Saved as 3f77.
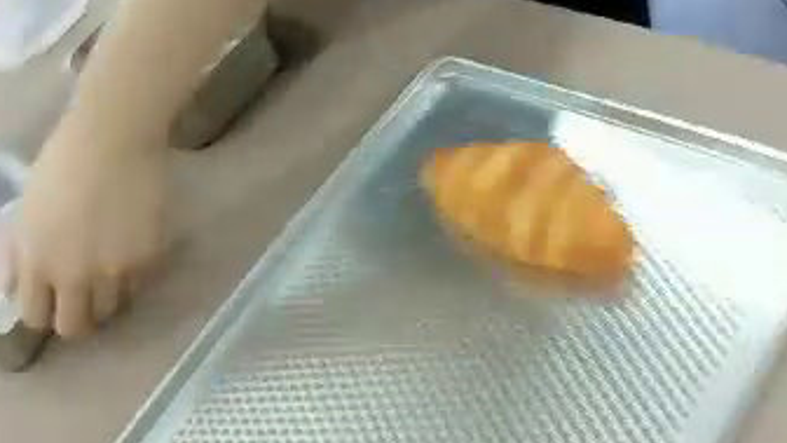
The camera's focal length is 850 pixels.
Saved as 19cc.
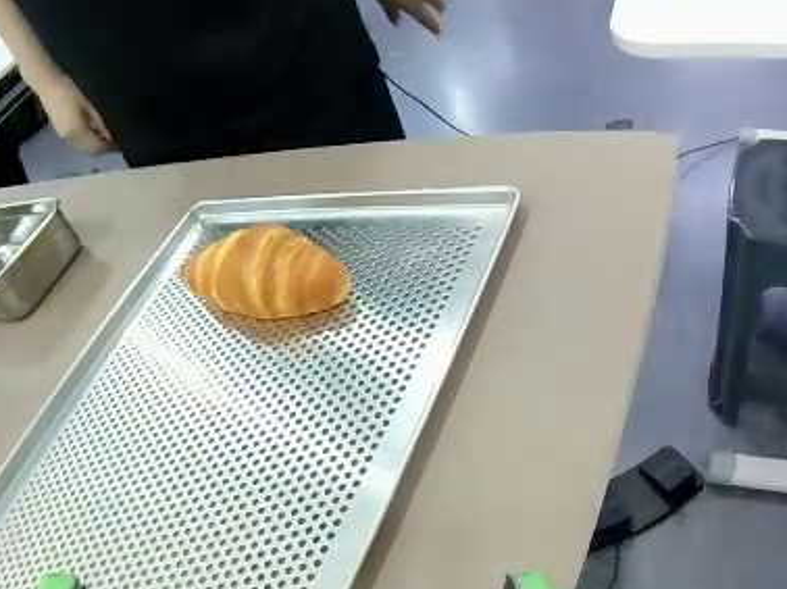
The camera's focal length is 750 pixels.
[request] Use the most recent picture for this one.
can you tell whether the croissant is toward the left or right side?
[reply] Left
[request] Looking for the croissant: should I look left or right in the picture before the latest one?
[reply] Right
